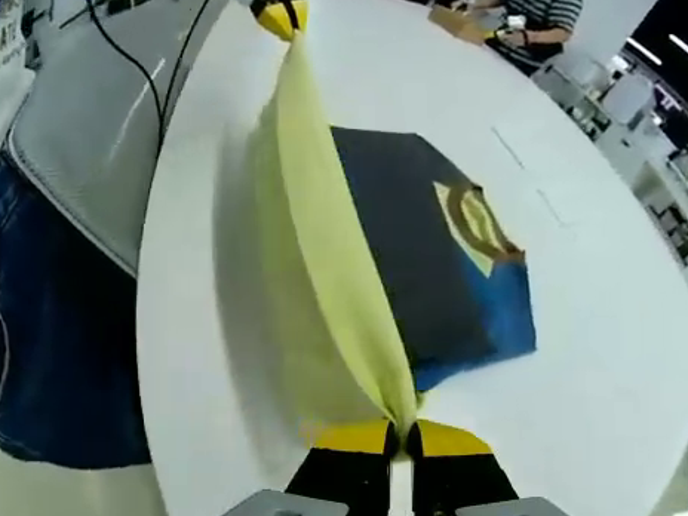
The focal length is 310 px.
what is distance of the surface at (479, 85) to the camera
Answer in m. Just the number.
0.69
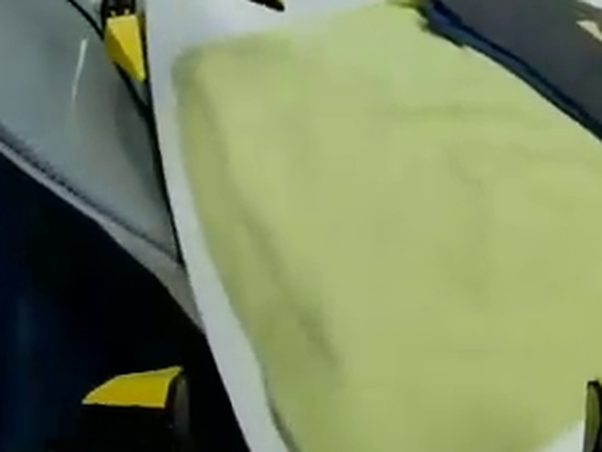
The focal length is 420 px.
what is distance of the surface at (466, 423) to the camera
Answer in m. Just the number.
0.14
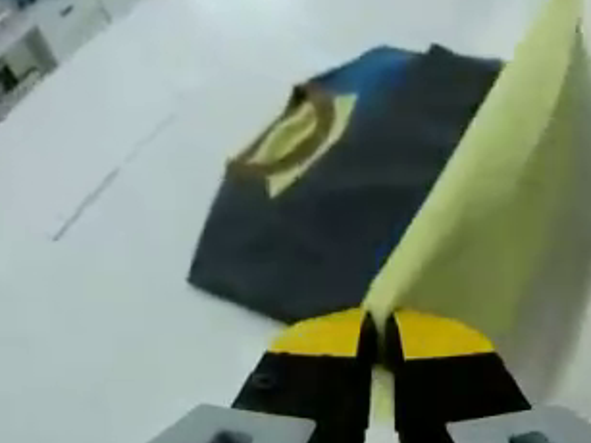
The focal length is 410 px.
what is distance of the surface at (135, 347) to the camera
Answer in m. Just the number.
0.32
